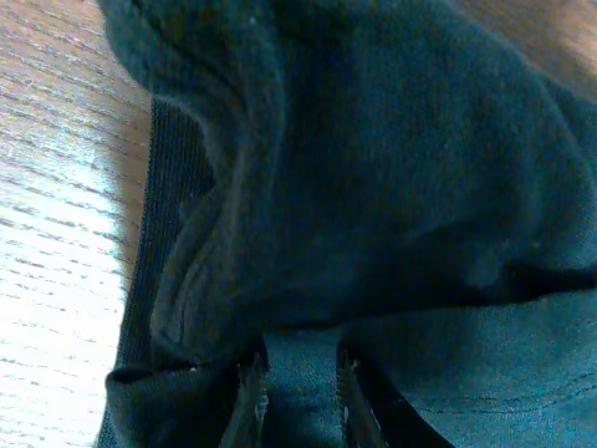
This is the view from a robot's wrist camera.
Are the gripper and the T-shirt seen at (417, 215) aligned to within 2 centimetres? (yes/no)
no
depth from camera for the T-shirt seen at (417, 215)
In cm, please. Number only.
9
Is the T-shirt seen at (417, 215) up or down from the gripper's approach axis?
up
